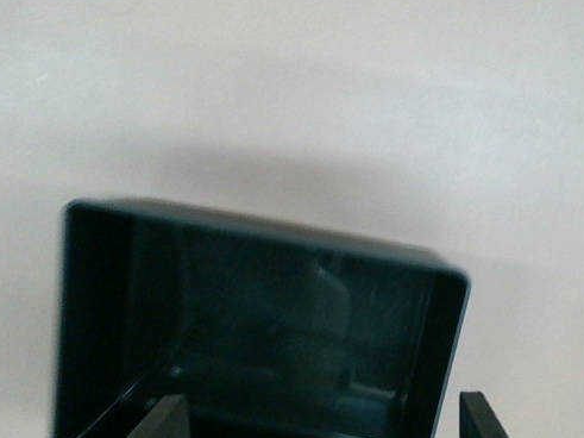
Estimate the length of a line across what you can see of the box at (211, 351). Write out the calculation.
Actual span ≈ 32.6 cm
Endpoints: (61, 322), (442, 397)
Span in the image = sqrt((442 - 61)^2 + (397 - 322)^2) = 388 px
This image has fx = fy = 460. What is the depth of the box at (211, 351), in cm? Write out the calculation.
Depth = focal length * actual span / span in the image = 460 * 32.6 / 388 = 38.6 cm
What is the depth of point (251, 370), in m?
0.48
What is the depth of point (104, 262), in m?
0.42
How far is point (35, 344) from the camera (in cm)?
49.0
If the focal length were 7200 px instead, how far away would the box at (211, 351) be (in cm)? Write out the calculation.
Depth = focal length * actual span / span in the image = 7200 * 32.6 / 388 = 604.9 cm
